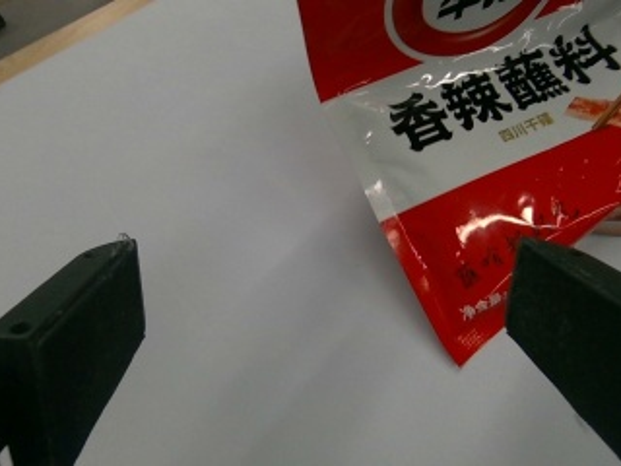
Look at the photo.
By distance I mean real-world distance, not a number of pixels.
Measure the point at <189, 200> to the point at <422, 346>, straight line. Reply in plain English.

The distance is about 14.9 cm.

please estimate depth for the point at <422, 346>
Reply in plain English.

Roughly 18.5 cm from the viewpoint.

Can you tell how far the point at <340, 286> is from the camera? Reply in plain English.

It's roughly 20.4 cm from the lens.

